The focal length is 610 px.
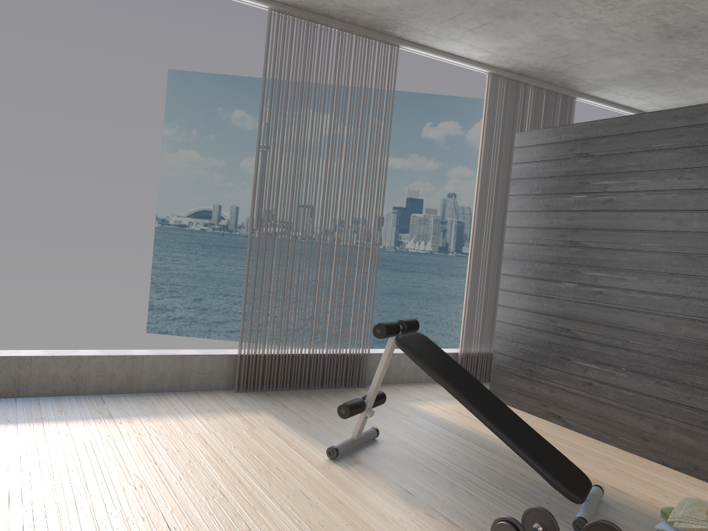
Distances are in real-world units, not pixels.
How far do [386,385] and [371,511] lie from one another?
2.44 m

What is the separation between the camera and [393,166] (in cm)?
3396

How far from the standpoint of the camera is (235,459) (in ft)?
10.1

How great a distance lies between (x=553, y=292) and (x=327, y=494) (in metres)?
2.44

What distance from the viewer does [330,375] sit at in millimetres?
4756

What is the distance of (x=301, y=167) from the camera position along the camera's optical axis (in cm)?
450

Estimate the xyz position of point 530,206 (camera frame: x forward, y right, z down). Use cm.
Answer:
(470, 135, -45)

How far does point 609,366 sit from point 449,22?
103 inches

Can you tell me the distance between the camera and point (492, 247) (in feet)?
17.9

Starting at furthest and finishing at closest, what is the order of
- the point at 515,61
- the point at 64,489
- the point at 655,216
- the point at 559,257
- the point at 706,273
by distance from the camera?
the point at 515,61, the point at 559,257, the point at 655,216, the point at 706,273, the point at 64,489

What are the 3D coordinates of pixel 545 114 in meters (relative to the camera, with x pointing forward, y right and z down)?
(5.66, 1.76, -1.39)

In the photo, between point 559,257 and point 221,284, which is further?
point 221,284

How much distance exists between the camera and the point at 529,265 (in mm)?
4672

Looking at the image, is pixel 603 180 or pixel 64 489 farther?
pixel 603 180

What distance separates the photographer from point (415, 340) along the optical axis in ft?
10.6

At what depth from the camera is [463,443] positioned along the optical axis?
3706 mm

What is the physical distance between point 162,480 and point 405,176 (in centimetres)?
3198

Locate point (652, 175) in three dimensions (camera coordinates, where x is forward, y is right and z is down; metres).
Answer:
(3.83, 1.86, -0.56)

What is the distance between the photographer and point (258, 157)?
4351 millimetres

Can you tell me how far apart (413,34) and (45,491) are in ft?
12.6

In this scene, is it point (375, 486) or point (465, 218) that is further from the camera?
point (465, 218)

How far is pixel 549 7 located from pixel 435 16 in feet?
2.53

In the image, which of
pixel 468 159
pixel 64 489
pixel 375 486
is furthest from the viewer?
pixel 468 159
